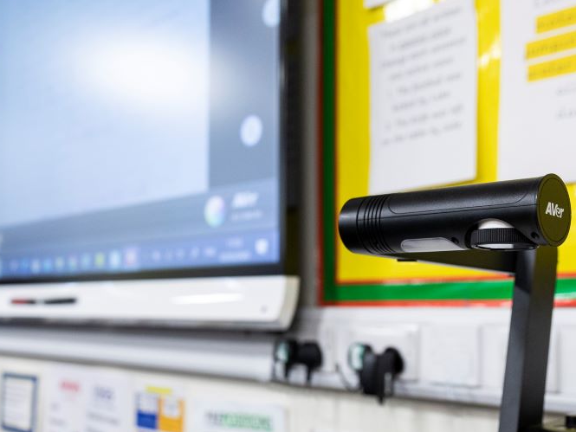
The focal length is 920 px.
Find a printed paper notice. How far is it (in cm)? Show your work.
Pixel: (424, 99)
Endpoints: (414, 187), (437, 3)
Apparent span = sqrt((437 - 414)^2 + (187 - 3)^2) = 185 px
Actual span: about 26.2 cm
Distance from the camera = focal length * actual span / apparent span = 920 * 26.2 / 185 = 130.3 cm
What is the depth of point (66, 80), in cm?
182.7
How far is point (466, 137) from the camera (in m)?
1.242
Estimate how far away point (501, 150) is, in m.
1.208
